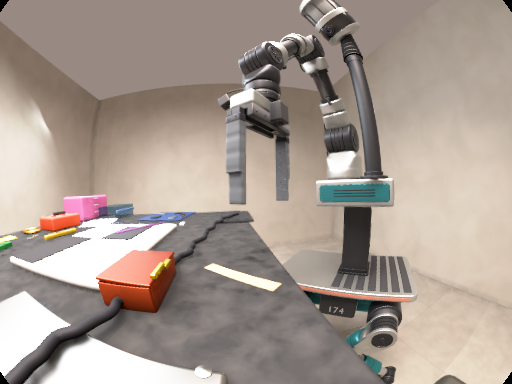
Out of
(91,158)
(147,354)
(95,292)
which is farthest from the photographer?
(91,158)

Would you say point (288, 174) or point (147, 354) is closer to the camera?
point (147, 354)

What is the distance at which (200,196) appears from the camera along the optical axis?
8.619 ft

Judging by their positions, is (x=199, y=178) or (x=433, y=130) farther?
(x=199, y=178)

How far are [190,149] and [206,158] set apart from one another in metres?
0.278

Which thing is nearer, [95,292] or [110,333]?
[110,333]

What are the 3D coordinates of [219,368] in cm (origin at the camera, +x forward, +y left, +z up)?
(12.8, 3.7, -17.7)

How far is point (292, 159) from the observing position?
285.1 centimetres

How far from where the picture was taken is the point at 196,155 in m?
2.604

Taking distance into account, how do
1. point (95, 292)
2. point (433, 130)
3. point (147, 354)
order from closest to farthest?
point (147, 354), point (95, 292), point (433, 130)

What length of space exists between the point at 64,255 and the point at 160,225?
49.0cm

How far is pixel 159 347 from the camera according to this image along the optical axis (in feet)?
0.474

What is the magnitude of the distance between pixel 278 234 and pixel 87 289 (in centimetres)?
273.9

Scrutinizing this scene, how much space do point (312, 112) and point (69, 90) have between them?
388.6 centimetres

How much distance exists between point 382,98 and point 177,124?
280.9cm

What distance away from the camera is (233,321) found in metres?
0.211

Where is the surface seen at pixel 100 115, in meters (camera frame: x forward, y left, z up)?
(2.275, 2.678, 1.317)

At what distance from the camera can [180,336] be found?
0.171 metres

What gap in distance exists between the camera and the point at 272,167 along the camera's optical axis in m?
2.799

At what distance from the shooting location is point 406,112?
1.390m

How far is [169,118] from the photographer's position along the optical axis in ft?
8.248

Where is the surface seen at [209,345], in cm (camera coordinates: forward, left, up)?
(16.2, 5.4, -17.7)

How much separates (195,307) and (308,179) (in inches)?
111.93
